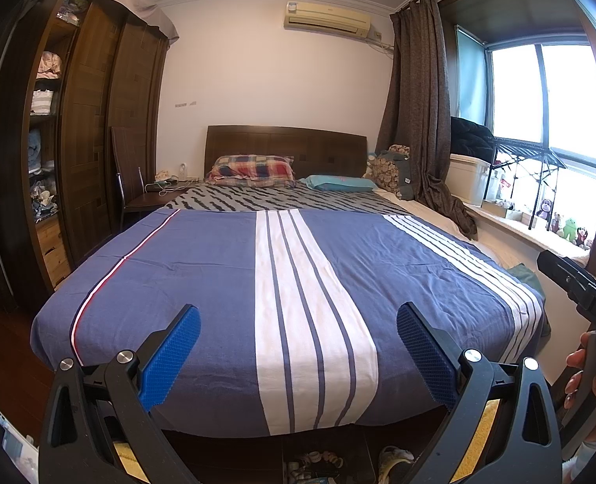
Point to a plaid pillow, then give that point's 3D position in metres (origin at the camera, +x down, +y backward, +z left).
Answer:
[251, 168], at (-0.549, -1.719, 0.348)

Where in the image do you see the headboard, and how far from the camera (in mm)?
(286, 148), 2037 mm

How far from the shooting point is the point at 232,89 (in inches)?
72.13

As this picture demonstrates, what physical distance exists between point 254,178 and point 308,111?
2.904 feet

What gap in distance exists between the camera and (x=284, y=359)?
0.35m

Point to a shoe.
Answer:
(396,462)

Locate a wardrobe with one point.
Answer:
(100, 115)

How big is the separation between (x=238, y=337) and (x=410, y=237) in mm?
822

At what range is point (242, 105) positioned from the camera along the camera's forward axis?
6.244ft

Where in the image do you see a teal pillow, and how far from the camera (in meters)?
(339, 182), 1.812 meters

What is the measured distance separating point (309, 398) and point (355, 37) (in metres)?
2.69

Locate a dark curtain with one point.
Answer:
(425, 115)

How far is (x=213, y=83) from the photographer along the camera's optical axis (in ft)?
5.84

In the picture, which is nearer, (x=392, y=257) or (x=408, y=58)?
(x=392, y=257)

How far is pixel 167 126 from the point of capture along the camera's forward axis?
1867 millimetres

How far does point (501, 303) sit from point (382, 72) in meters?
2.35

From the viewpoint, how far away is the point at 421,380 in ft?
1.18

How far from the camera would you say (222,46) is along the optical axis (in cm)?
164.0

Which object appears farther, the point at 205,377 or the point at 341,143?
the point at 341,143

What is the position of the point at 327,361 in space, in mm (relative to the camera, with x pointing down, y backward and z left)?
(192, -353, -47)

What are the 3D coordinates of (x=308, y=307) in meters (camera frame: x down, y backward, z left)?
(0.130, -0.469, -0.021)

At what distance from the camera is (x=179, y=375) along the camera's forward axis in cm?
30.9

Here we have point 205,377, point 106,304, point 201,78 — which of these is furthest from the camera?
point 201,78
